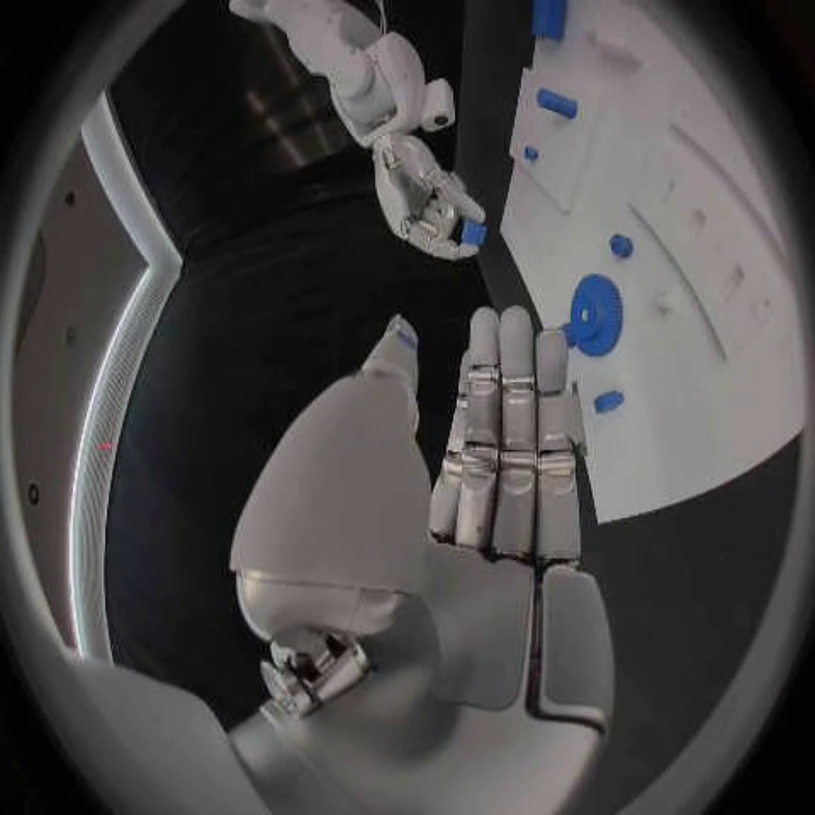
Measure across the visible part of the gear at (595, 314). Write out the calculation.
Physical span ≈ 6.0 cm
Edges: (595, 274), (595, 357)
Span in pixels = 357 − 274 = 83 px
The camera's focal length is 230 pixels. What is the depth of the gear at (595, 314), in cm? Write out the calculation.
Distance from the camera = focal length × physical span ÷ span in pixels = 230 × 6.0 ÷ 83 = 16.6 cm
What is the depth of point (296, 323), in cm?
77.4
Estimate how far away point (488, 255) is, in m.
0.439
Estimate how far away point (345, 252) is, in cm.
92.4
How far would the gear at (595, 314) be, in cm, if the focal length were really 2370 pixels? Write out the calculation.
Distance from the camera = focal length × physical span ÷ span in pixels = 2370 × 6.0 ÷ 83 = 171.3 cm
